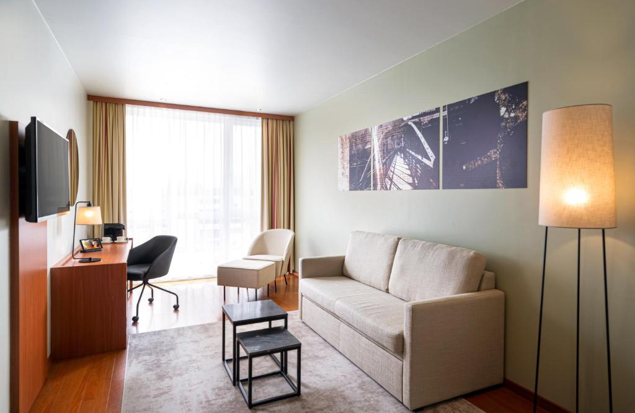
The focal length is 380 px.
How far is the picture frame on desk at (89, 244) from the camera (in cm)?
411.3
